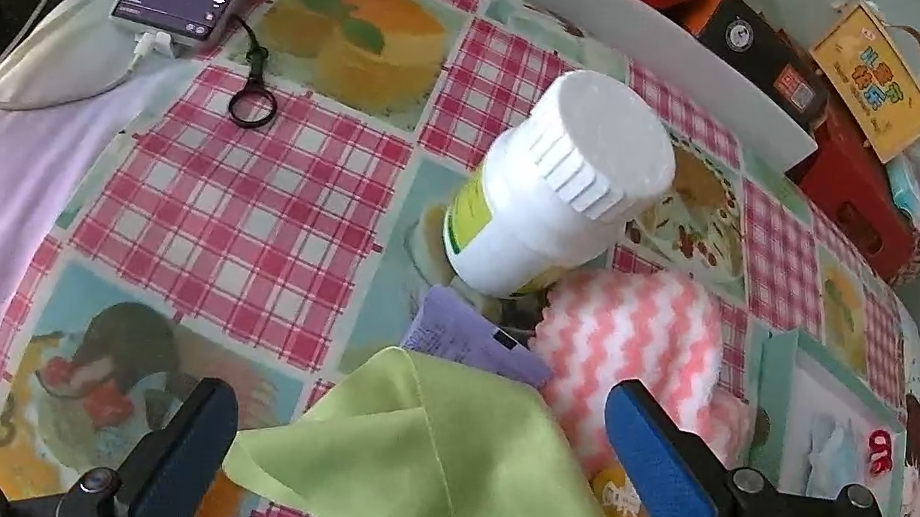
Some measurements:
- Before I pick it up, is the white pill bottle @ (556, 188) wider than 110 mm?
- no
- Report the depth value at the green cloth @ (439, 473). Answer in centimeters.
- 15.0 cm
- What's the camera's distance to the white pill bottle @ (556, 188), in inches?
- 5.3 in
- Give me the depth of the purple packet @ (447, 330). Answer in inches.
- 7.2 in
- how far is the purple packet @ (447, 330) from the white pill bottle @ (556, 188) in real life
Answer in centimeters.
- 7.7 cm
